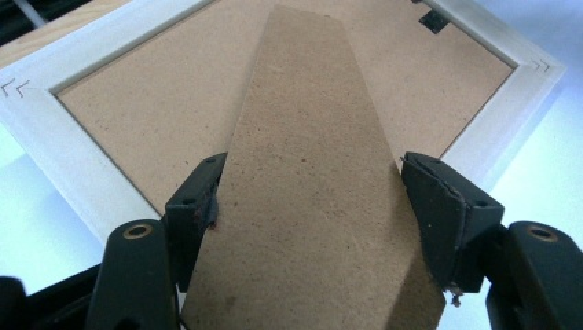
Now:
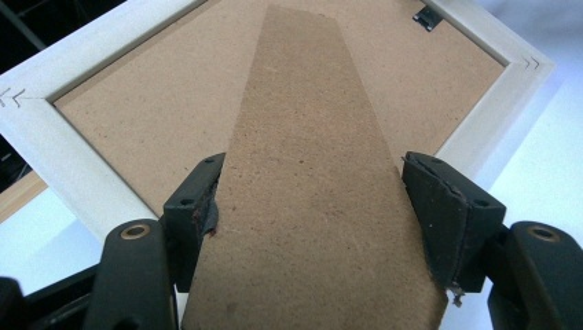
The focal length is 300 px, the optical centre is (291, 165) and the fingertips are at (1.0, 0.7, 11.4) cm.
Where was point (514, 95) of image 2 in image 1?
[525, 96]
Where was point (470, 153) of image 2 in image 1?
[481, 152]
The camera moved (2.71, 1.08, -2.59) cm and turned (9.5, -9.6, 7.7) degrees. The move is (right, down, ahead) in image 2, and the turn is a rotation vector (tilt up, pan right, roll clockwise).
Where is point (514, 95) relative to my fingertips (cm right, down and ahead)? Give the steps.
Same point in image 1: (525, 96)
Lens distortion: small
Without the rotation = (525, 96) rotated by (-9.5, 9.6, -7.7) degrees = (597, 102)
Disparity in x = 597 - 514 = 83 px
Pixels from centre = 597 - 291 = 306 px
Depth = (focal length × move right - pixels from centre × move ahead) / disparity = (300 × 2.71 - 306 × (-2.59)) / 83 = (813 - (-792.54)) / 83 = 1605.54 / 83 = 19.3 cm
Right of the camera ≈ 14.5 cm
Down from the camera ≈ -4.6 cm
Offset = (right, down, depth) - fingertips = (14.5, -4.6, 19.3) - (1.0, 0.7, 11.4) = (13.5, -5.3, 7.9) cm
Between the fingers? no
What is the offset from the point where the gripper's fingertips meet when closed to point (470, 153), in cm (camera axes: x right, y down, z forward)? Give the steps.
Same point in image 1: (481, 152)
Lens distortion: small
Without the rotation = (481, 152) rotated by (-9.5, 9.6, -7.7) degrees = (560, 171)
Disparity in x = 560 - 470 = 90 px
Pixels from centre = 560 - 291 = 269 px
Depth = (focal length × move right - pixels from centre × move ahead) / disparity = (300 × 2.71 - 269 × (-2.59)) / 90 = (813 - (-696.71)) / 90 = 1509.71 / 90 = 16.8 cm
Right of the camera = (x - centre x) × depth / focal length = (470 - 291) × 16.8 / 300 = 10.0 cm
Down from the camera = (y - centre y) × depth / focal length = (153 - 165) × 16.8 / 300 = -0.7 cm
Offset = (right, down, depth) - fingertips = (10.0, -0.7, 16.8) - (1.0, 0.7, 11.4) = (9.0, -1.4, 5.4) cm
Between the fingers? no
